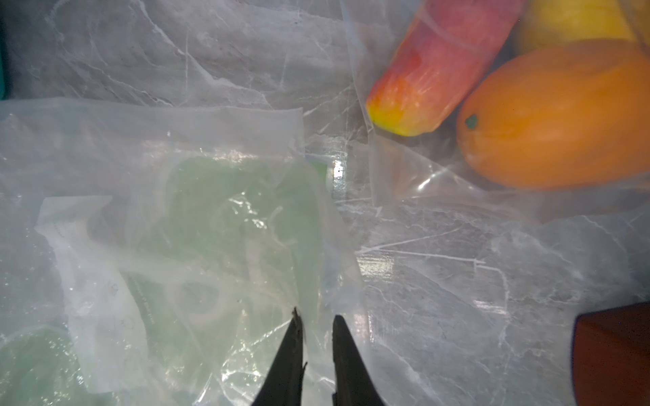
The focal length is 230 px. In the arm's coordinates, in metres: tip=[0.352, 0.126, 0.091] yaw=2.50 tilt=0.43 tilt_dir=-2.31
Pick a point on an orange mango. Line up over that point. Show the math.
Orange mango: pixel (555, 116)
Where the gripper would land: (315, 265)
Gap right in the image ≈ 0.111 m
Gap up in the image ≈ 0.087 m
Image right, in the arm's axes = (cos(yaw), sin(yaw)) = (cos(2.50), sin(2.50)) = (-0.801, 0.598)
Image up, in the arm's axes = (-sin(yaw), cos(yaw)) = (-0.598, -0.801)
Move = gap right × image right + gap up × image up = 0.111 × (-0.801, 0.598) + 0.087 × (-0.598, -0.801) = (-0.141, -0.003) m
Target = tip + move = (0.352, 0.126) + (-0.141, -0.003) = (0.211, 0.123) m
Distance to move = √((-0.141)² + (-0.003)²) = 0.141 m
Lined up to begin with (within 0.02 m)? 0.141 ≥ 0.02, so no
